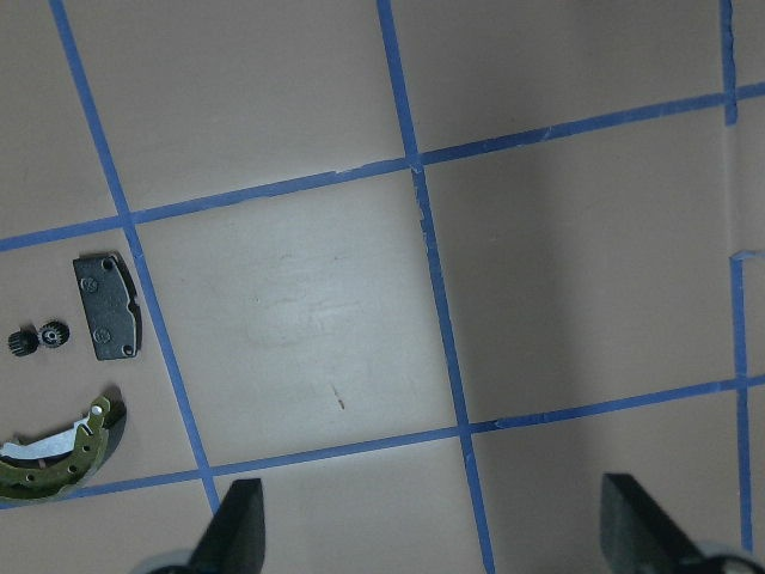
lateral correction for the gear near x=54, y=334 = left
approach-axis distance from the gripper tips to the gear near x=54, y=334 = 31 cm
